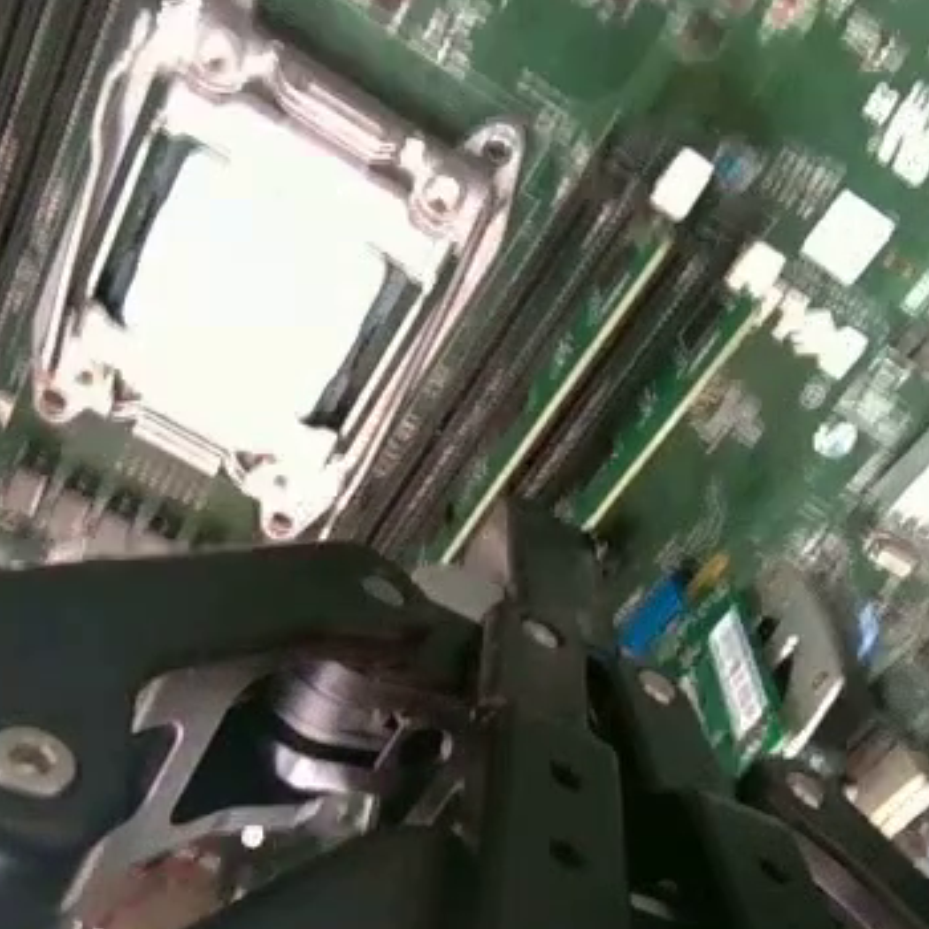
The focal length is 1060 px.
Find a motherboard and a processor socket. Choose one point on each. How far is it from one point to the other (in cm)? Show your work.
Motherboard: pixel (885, 306), depth ≈ 21.1 cm
Processor socket: pixel (280, 250), depth ≈ 20.4 cm
Offset across the image ≈ 12.1 cm
Depth offset = 21.1 − 20.4 = 0.7 cm
Total distance = √(offset across the image² + depth offset²) = √(12.1² + 0.7²) = 12.1 cm
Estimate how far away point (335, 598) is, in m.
0.115
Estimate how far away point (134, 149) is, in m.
0.197
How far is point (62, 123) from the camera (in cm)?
19.7
